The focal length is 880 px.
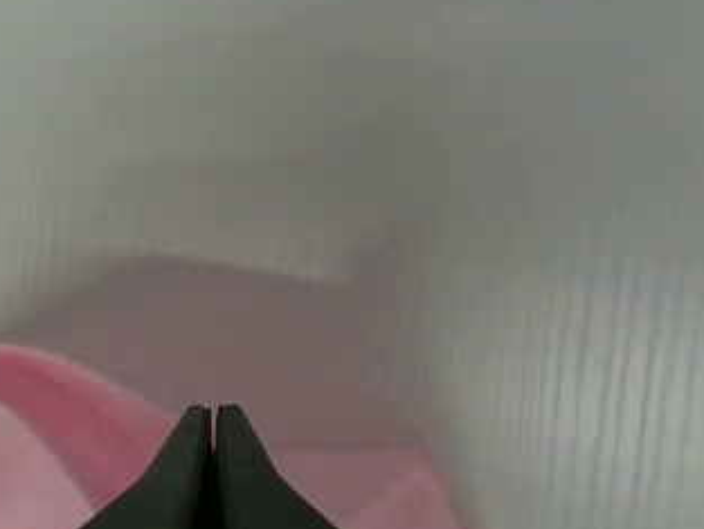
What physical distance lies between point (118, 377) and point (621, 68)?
15.3 centimetres

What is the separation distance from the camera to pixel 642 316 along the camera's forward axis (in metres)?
0.228

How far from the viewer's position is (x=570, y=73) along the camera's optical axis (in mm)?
226

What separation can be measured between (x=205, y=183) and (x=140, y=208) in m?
0.020

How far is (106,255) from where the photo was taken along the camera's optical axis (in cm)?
24.2

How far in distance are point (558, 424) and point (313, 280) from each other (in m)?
0.073

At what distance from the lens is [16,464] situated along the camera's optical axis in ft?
0.800

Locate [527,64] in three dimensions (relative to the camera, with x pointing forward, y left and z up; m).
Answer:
(0.227, -0.042, 0.049)

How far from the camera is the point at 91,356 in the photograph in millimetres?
244

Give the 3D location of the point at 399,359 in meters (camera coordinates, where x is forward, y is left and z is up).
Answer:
(0.234, -0.012, -0.025)

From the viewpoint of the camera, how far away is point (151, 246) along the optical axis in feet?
0.787

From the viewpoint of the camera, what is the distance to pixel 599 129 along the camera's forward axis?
22.6 cm

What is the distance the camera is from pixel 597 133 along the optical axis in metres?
0.226

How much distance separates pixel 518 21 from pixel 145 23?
97 mm

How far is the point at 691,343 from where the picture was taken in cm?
22.7

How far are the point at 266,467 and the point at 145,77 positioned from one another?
0.153 meters

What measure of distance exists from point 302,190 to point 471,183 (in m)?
0.043

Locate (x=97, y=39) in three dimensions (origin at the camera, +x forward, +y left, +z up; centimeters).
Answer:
(23.8, 7.0, 6.2)
